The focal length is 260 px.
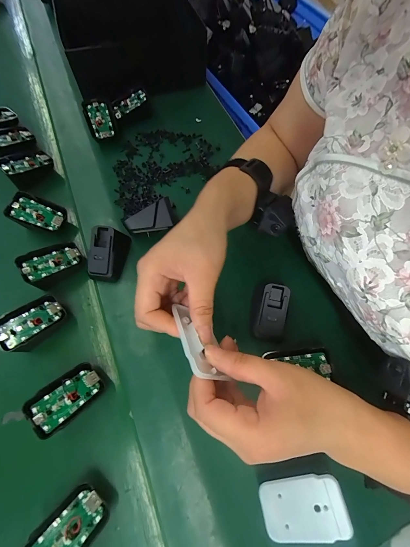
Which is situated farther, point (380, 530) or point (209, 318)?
point (380, 530)

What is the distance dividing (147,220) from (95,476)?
286 millimetres

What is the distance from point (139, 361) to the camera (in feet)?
0.985

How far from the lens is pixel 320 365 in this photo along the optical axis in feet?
0.873

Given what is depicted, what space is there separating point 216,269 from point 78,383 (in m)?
0.201

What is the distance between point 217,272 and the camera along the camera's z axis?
0.214m

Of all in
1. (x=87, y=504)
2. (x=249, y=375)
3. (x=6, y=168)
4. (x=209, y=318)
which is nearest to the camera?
(x=249, y=375)

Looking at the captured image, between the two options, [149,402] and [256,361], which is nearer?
[256,361]

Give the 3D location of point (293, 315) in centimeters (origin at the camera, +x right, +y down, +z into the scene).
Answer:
(11.0, 5.3, 31.9)

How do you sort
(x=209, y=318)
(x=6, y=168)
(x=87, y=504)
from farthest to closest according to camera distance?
(x=6, y=168), (x=87, y=504), (x=209, y=318)

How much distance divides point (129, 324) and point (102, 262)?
0.083 metres

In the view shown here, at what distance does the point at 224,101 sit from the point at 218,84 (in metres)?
0.033

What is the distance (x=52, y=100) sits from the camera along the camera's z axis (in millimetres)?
460

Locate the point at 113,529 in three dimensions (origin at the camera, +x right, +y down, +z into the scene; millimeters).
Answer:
(-86, 243, 244)

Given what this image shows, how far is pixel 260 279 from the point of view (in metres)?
0.331

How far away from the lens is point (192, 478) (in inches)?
9.97

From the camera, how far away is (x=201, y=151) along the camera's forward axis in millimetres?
424

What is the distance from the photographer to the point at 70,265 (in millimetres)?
329

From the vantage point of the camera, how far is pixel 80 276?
0.343 metres

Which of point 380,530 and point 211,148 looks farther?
point 211,148

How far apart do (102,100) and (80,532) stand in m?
0.548

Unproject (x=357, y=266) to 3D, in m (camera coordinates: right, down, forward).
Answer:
(0.114, -0.005, 0.191)

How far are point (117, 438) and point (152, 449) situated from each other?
0.133 ft
